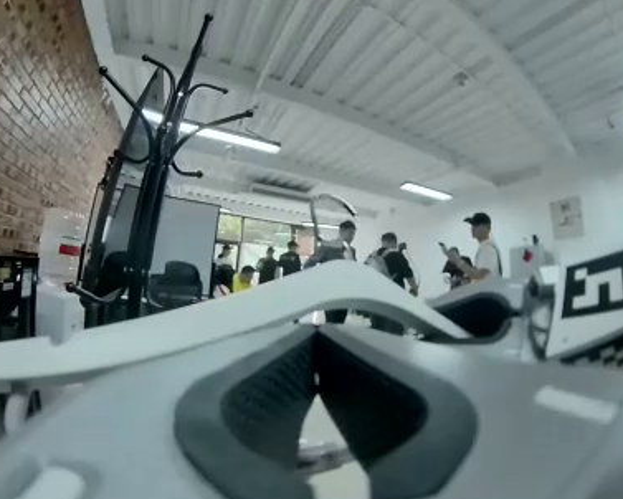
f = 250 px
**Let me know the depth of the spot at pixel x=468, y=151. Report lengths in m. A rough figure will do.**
3.0 m

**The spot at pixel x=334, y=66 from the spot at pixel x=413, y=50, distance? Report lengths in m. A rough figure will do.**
0.7 m

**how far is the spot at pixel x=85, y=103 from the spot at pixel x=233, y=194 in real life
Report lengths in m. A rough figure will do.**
3.1 m

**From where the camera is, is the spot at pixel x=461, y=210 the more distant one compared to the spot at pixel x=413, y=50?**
yes

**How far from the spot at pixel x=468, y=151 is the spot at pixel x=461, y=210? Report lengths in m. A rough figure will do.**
1.5 m

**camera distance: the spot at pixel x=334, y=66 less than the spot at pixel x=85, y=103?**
no

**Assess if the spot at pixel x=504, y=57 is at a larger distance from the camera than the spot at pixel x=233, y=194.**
no

